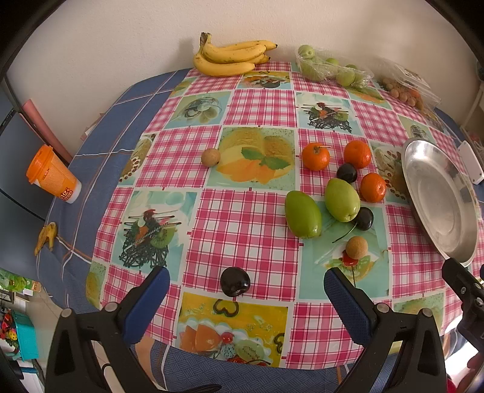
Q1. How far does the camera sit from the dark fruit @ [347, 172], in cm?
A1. Close to 20.4 cm.

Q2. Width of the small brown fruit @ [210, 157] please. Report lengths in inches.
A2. My estimate is 1.0 in.

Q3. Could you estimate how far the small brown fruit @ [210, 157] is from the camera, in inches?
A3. I'd say 9.1 in.

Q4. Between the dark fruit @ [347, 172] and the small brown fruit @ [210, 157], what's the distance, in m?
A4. My estimate is 0.175 m.

